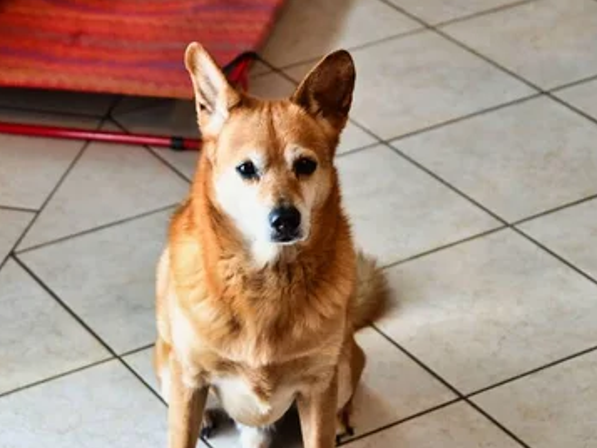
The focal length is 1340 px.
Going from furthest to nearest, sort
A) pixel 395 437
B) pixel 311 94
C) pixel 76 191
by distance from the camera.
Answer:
pixel 76 191
pixel 395 437
pixel 311 94

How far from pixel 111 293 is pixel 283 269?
2.34 ft

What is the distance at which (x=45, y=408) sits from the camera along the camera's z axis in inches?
83.5

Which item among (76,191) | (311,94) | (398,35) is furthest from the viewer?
(398,35)

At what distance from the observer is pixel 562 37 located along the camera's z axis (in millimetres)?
3234

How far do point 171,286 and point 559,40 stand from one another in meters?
1.69

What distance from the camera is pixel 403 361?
223cm

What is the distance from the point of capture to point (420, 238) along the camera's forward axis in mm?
2540

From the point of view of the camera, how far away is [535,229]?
2571 millimetres

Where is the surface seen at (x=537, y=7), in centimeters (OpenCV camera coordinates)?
(60, -54, 337)

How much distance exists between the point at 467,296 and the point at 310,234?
73 cm

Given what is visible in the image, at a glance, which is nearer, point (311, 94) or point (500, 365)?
point (311, 94)

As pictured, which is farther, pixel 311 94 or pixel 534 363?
pixel 534 363

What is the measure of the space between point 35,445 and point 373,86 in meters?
1.30

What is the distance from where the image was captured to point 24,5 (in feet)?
9.84

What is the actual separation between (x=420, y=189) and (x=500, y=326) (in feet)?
1.47

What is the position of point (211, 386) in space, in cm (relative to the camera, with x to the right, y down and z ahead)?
(-12, 22, 186)

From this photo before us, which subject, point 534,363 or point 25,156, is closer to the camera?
point 534,363

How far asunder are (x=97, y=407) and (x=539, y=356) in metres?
0.73

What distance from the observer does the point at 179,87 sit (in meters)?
2.70

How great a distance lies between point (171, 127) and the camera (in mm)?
2855

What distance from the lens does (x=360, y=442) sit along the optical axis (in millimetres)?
2075

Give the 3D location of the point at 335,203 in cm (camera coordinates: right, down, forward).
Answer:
(5, -3, 176)
